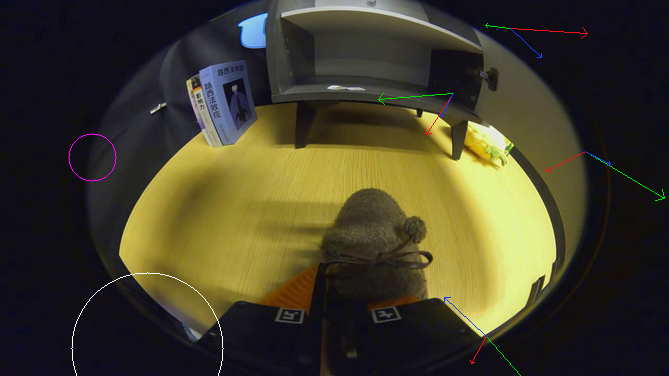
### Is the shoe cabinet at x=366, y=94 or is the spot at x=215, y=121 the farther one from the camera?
the spot at x=215, y=121

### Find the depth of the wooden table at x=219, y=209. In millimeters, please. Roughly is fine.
approx. 211 millimeters

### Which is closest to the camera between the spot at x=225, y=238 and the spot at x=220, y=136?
the spot at x=225, y=238

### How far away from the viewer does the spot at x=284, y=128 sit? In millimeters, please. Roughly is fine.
approx. 382 millimeters

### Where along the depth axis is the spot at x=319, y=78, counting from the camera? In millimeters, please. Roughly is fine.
approx. 313 millimeters

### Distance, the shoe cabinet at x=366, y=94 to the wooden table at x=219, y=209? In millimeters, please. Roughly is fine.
approx. 285 millimeters

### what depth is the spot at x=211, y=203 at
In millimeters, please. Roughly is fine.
approx. 217 millimeters

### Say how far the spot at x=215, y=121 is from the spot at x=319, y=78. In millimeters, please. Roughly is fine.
approx. 266 millimeters

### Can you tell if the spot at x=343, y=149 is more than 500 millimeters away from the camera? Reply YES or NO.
NO

